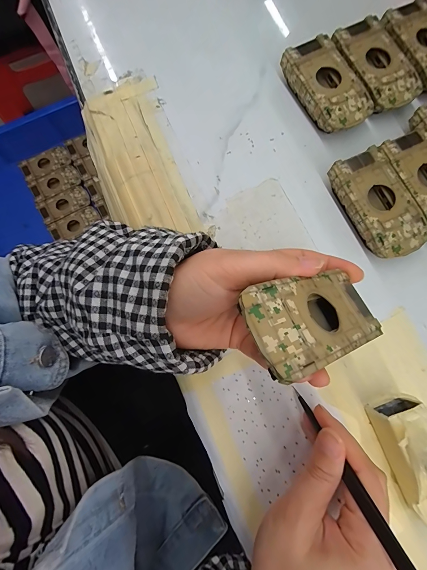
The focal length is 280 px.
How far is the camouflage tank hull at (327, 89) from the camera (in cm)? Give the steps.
Edges: (299, 45), (355, 125)
Physical size ~ 9.7 cm
Apparent size = sqrt((355 - 299)**2 + (125 - 45)**2) = 98 px
Distance from the camera = focal length * physical size / apparent size = 280 * 9.7 / 98 = 27.7 cm
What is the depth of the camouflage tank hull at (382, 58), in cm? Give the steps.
Edges: (355, 24), (404, 105)
Physical size ~ 9.6 cm
Apparent size = sqrt((404 - 355)**2 + (105 - 24)**2) = 95 px
Distance from the camera = focal length * physical size / apparent size = 280 * 9.6 / 95 = 28.3 cm
